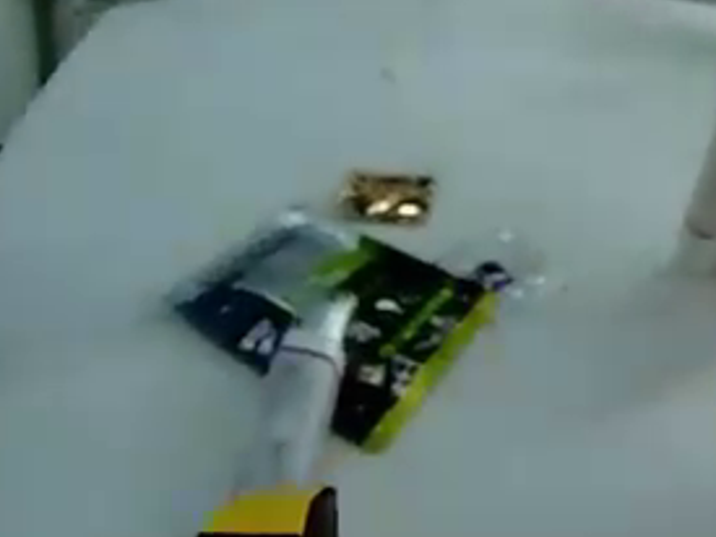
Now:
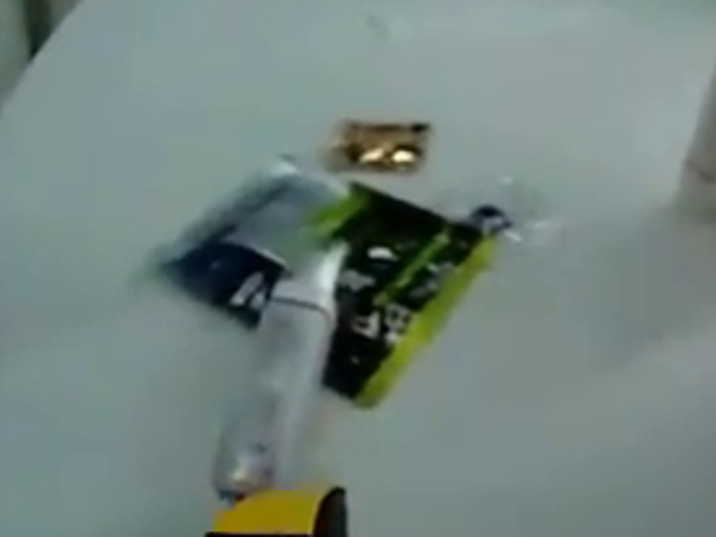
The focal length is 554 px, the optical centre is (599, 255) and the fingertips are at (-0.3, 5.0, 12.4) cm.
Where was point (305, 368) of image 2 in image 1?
[313, 415]
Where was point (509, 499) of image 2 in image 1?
out of view
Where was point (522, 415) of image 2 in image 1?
[523, 464]
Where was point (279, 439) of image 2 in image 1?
[288, 483]
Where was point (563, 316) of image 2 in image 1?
[564, 370]
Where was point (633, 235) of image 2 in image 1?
[633, 292]
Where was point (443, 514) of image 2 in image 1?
out of view
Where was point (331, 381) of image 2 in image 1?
[339, 428]
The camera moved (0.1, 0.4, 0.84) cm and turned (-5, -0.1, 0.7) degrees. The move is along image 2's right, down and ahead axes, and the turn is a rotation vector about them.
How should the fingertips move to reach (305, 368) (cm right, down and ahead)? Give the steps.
Match in image 1: (313, 415)
Lens distortion: too large to triangulate
Depth ≈ 18.0 cm
Right of the camera ≈ -10.8 cm
Down from the camera ≈ 4.2 cm
Offset = (right, down, depth) − fingertips = (-10.8, 4.2, 18.0) − (-0.3, 5.0, 12.4) = (-10.5, -0.8, 5.6) cm
Between the fingers? no
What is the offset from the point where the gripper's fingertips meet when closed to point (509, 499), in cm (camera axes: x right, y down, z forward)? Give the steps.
Match in image 1: out of view, so can't triangulate
Depth ≈ 18.9 cm
Right of the camera ≈ -3.4 cm
Down from the camera ≈ 9.0 cm
Offset = (right, down, depth) − fingertips = (-3.4, 9.0, 18.9) − (-0.3, 5.0, 12.4) = (-3.1, 4.0, 6.5) cm
Between the fingers? no
